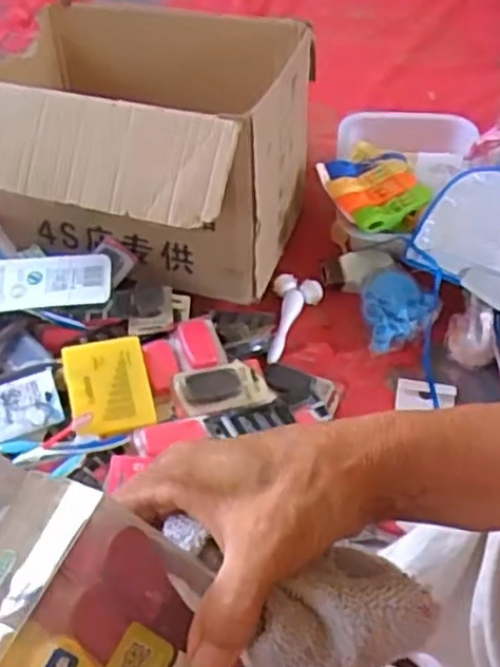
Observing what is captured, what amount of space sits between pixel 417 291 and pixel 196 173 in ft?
1.138

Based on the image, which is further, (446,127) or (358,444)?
(446,127)

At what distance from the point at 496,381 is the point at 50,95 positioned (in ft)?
2.070

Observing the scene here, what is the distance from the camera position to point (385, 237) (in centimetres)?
101.3

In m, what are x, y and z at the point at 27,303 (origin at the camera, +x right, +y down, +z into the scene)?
(-0.267, -0.036, 0.891)

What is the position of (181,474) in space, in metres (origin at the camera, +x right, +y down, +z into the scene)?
(-0.027, 0.056, 0.295)

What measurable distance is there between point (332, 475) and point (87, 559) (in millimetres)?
98

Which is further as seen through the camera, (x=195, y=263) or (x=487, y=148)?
(x=487, y=148)

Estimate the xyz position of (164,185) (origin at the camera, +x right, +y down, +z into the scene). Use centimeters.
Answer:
(-9.5, -16.3, 82.3)

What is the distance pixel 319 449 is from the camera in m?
0.294

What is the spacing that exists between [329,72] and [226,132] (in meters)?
0.584

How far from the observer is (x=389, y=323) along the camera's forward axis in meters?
0.955

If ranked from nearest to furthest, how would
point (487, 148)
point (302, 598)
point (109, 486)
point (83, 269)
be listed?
point (302, 598)
point (109, 486)
point (83, 269)
point (487, 148)

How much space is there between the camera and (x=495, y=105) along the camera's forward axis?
1.327 meters

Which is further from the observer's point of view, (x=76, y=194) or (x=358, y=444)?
(x=76, y=194)

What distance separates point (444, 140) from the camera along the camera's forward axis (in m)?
1.194

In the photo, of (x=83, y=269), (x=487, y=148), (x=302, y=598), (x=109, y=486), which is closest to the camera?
(x=302, y=598)

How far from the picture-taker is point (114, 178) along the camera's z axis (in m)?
0.829

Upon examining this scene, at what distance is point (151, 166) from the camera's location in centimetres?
82.4

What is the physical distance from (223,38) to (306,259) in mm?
322

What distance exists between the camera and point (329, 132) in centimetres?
125.1

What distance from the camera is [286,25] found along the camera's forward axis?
972mm

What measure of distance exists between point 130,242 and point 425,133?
521mm
